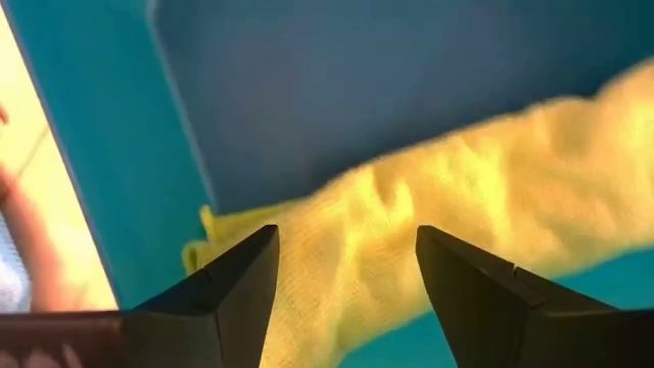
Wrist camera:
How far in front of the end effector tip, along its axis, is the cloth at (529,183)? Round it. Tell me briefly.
0.02 m.
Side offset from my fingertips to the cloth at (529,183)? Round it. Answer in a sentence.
That's 0.07 m right.
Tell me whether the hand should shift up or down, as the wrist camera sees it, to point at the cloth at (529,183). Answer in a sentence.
That's a move up.
